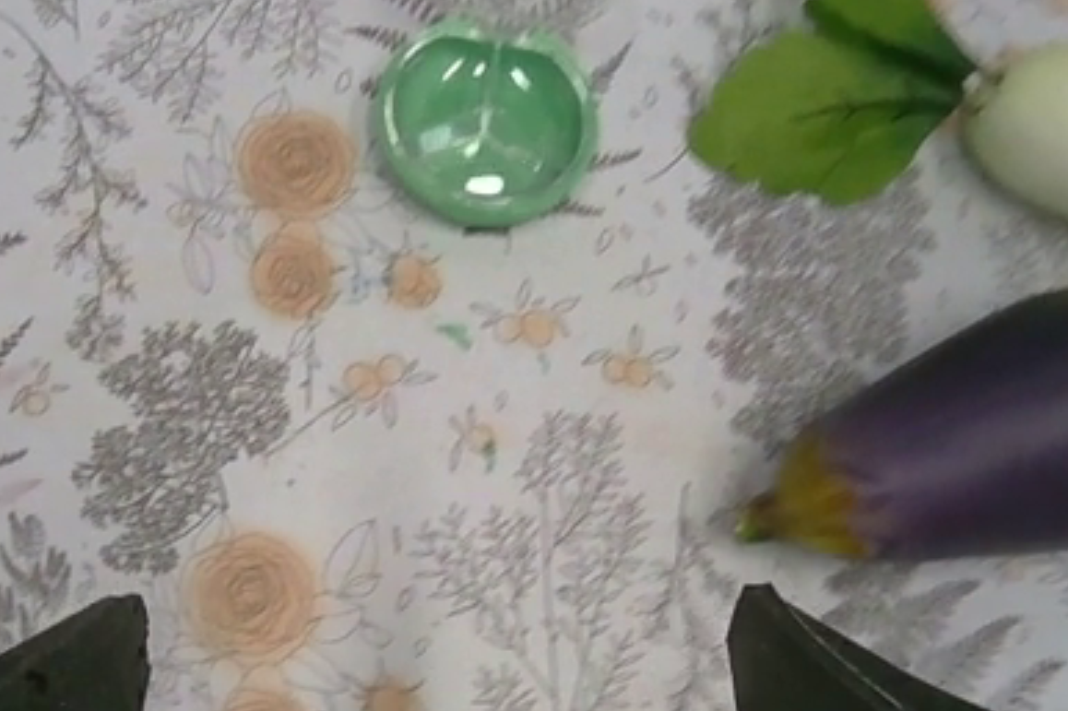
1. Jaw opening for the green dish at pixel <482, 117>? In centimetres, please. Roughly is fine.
Side to side, the width of the green dish at pixel <482, 117> is about 7 centimetres.
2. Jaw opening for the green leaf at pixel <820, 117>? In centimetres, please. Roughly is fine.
Side to side, the width of the green leaf at pixel <820, 117> is about 7 centimetres.
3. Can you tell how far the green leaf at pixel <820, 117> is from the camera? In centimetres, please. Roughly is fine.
From the viewpoint of this photo, the green leaf at pixel <820, 117> is 38 centimetres away.
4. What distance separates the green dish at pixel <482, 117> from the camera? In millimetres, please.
Relative to the camera, the green dish at pixel <482, 117> sits at a depth of 370 millimetres.
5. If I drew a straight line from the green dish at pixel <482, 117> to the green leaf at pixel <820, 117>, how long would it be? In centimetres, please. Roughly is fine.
From the green dish at pixel <482, 117> to the green leaf at pixel <820, 117> it is 12 centimetres.
